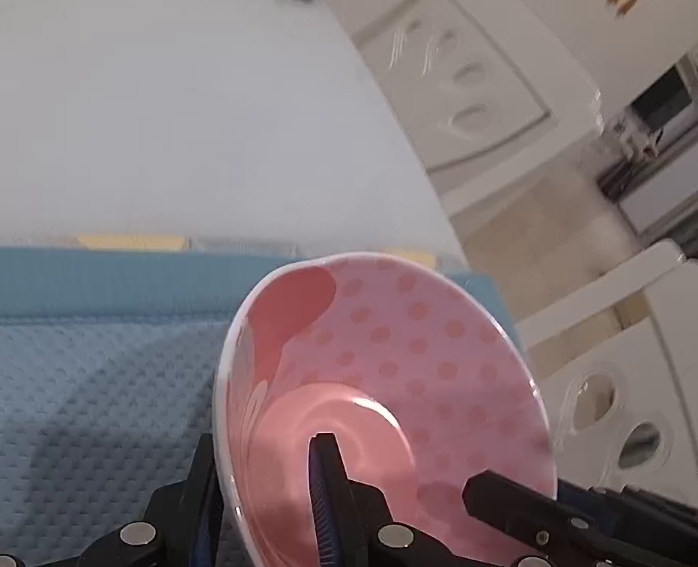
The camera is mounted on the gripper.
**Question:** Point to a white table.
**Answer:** (44, 93)

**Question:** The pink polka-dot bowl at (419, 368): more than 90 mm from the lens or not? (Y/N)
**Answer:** Y.

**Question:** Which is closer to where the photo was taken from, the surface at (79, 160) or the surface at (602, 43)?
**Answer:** surface at (79, 160)

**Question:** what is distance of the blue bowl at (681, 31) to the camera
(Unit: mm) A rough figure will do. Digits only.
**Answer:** No blue bowl visible.

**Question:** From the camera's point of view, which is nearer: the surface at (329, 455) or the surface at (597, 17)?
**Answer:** surface at (329, 455)

